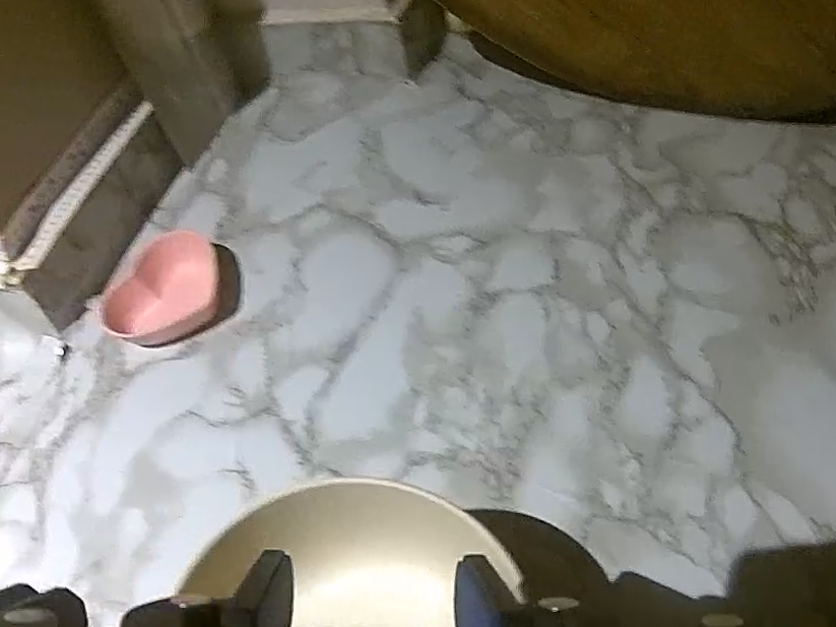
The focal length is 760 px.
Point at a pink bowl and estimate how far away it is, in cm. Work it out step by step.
Location: (167, 296)
Edges: (125, 340), (215, 247)
Apparent size = √((215 - 125)² + (340 - 247)²) = 129 px
Real size ≈ 7.3 cm
Depth = focal length · real size / apparent size = 760 · 7.3 / 129 = 43.0 cm
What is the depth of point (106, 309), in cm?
40.4
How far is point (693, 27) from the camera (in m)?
0.368
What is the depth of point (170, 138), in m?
0.470
